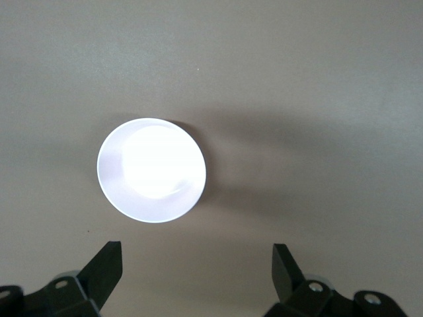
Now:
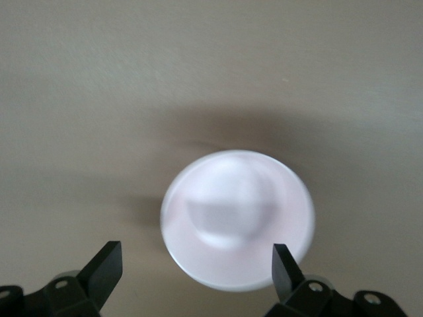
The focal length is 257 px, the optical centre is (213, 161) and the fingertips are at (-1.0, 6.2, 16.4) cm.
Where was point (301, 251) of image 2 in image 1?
[199, 197]
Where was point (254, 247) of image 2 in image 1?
[175, 196]
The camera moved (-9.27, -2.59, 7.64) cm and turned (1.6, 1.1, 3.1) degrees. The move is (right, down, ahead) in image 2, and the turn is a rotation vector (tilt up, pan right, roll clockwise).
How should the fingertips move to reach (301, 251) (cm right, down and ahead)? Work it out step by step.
In image 1: (199, 197)
Lens distortion: small
With the camera's turn undone = (199, 197) rotated by (-1.6, -1.1, -3.1) degrees = (196, 205)
Parallax in x = 196 - 301 = -105 px
Pixels from centre = 196 - 213 = -17 px
Depth = (focal length * move right - pixels from centre * move ahead) / parallax = (257 * (-9.27) - (-17) * 7.64) / (-105) = (-2382.39 - (-129.88)) / (-105) = -2252.51 / (-105) = 21.5 cm
Right of the camera = (x - centre x) * depth / focal length = (301 - 213) * 21.5 / 257 = 7.4 cm
Down from the camera = (y - centre y) * depth / focal length = (251 - 161) * 21.5 / 257 = 7.5 cm
From the fingertips = (right, down, depth) - fingertips = (7.4, 7.5, 21.5) - (-1.0, 6.2, 16.4) = (8.4, 1.3, 5.1) cm
Is that point where the fingertips would close? no
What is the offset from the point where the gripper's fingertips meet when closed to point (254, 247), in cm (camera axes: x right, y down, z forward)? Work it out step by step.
In image 1: (175, 196)
Lens distortion: small
With the camera's turn undone = (175, 196) rotated by (-1.6, -1.1, -3.1) degrees = (172, 206)
Parallax in x = 172 - 254 = -82 px
Pixels from centre = 172 - 213 = -41 px
Depth = (focal length * move right - pixels from centre * move ahead) / parallax = (257 * (-9.27) - (-41) * 7.64) / (-82) = (-2382.39 - (-313.24)) / (-82) = -2069.15 / (-82) = 25.2 cm
Right of the camera = (x - centre x) * depth / focal length = (254 - 213) * 25.2 / 257 = 4.0 cm
Down from the camera = (y - centre y) * depth / focal length = (247 - 161) * 25.2 / 257 = 8.4 cm
From the fingertips = (right, down, depth) - fingertips = (4.0, 8.4, 25.2) - (-1.0, 6.2, 16.4) = (5.0, 2.2, 8.8) cm
Is that point where the fingertips would close? no
